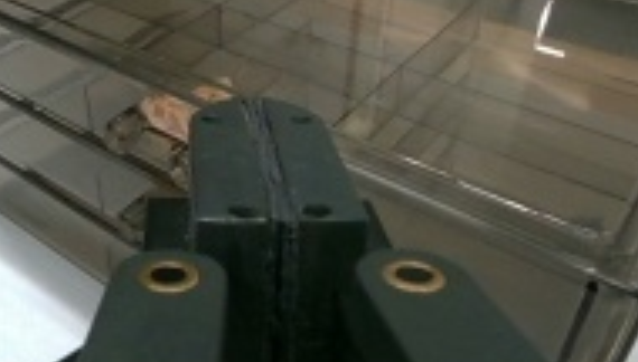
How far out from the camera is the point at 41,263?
0.28 meters

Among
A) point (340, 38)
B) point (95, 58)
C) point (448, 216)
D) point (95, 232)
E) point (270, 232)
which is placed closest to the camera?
point (270, 232)

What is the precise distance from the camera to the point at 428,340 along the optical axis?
65 mm

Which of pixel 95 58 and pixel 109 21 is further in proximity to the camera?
pixel 109 21

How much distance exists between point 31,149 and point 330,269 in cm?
20.0

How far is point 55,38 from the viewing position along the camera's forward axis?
20.8 cm

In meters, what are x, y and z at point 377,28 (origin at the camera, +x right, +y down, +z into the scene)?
(0.022, -0.059, 0.285)

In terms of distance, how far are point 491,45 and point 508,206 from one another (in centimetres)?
12.0

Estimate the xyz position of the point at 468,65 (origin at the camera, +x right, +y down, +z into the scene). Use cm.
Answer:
(5.2, -4.2, 27.1)

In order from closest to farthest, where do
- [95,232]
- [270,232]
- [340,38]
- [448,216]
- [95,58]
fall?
[270,232] → [448,216] → [95,58] → [95,232] → [340,38]

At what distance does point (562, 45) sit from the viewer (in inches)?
10.04

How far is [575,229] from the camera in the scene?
0.15 metres

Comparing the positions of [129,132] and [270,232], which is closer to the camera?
[270,232]

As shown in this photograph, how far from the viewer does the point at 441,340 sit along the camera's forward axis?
6.6 cm

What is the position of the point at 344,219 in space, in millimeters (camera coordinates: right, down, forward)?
(2, 4, 80)

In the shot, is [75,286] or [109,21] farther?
[109,21]

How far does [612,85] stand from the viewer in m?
0.25

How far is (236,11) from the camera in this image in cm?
31.2

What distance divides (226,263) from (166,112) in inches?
4.91

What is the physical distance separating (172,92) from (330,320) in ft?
0.40

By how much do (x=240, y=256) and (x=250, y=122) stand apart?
0.095ft

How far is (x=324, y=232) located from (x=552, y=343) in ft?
0.33

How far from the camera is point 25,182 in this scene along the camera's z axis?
0.876ft
